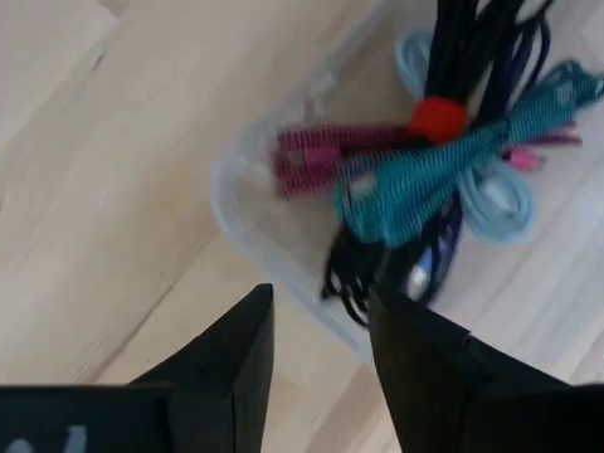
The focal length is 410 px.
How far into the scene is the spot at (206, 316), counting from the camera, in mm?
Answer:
200 mm
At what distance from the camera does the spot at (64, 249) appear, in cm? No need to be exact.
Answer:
18 cm
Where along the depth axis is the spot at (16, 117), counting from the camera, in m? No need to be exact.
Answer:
0.16 m
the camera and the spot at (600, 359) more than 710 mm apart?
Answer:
Nope
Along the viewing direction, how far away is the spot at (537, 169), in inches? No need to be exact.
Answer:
10 in
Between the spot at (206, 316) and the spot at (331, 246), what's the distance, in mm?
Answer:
72 mm
